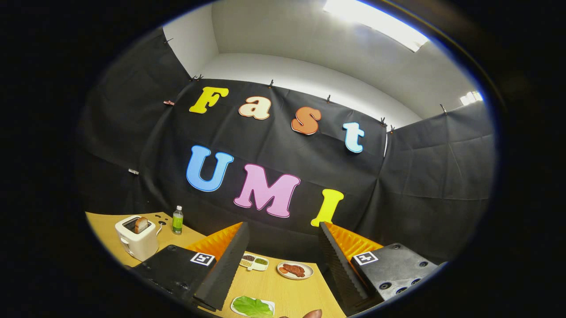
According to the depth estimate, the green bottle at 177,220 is 57.2 cm from the camera.
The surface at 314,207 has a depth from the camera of 84.5 cm.
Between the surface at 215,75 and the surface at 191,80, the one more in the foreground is the surface at 191,80.
